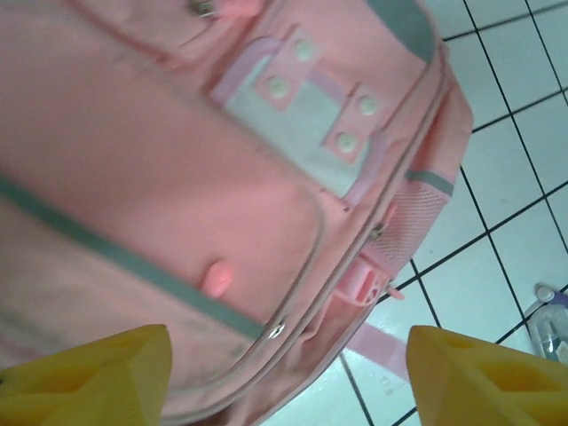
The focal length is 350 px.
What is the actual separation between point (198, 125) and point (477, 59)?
1.112 feet

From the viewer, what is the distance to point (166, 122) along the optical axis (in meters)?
0.196

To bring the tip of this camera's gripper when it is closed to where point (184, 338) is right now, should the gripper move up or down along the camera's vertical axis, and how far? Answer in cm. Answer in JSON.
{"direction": "down", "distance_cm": 3.1}

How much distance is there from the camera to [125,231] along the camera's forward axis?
0.183m

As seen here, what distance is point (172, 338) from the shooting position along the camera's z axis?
183 mm

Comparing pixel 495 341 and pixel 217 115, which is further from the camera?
pixel 495 341

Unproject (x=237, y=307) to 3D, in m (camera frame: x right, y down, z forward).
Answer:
(-0.025, 0.052, 0.198)

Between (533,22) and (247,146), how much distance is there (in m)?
0.432

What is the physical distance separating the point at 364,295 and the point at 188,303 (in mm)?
133

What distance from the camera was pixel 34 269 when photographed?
6.55 inches

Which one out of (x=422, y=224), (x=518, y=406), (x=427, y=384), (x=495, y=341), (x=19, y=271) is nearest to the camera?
(x=518, y=406)

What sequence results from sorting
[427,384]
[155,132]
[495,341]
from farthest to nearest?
[495,341]
[155,132]
[427,384]

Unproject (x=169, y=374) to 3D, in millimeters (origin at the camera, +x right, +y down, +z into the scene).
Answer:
(-31, 43, 95)

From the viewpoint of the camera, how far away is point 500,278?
1.165 ft

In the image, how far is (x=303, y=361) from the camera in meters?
0.236

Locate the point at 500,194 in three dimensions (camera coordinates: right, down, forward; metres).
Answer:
(0.230, -0.021, 0.368)

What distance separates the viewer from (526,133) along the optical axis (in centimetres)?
39.3

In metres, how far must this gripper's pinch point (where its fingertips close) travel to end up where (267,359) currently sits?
0.132

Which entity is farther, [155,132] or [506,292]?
[506,292]

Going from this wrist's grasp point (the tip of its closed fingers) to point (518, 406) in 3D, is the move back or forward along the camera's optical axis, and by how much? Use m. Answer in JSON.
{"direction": "back", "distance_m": 0.037}

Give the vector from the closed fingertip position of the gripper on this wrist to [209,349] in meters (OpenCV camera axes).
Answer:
(-0.041, 0.039, 0.096)

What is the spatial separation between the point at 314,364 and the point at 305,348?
0.039 ft

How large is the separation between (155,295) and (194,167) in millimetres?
73

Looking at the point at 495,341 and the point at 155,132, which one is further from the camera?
the point at 495,341

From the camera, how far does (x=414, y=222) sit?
0.272 m

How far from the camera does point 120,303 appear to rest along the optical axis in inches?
6.97

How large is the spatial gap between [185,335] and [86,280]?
5.7 centimetres
